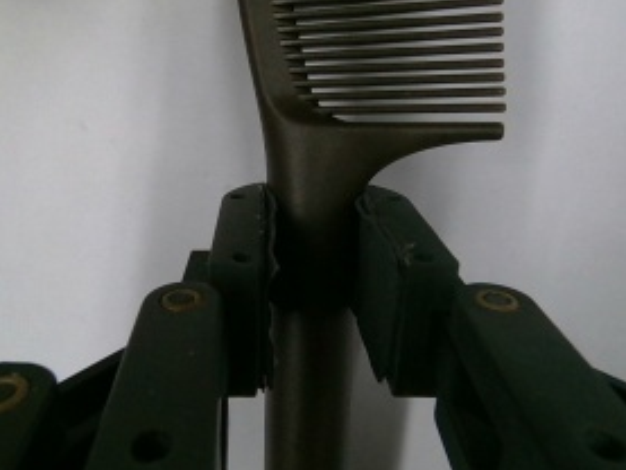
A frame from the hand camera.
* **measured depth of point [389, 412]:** 0.127 metres
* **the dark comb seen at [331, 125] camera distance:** 0.099 metres
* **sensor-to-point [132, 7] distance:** 0.136 metres
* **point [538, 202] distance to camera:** 0.120 metres
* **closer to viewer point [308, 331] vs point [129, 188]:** point [308, 331]
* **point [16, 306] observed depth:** 0.154 metres
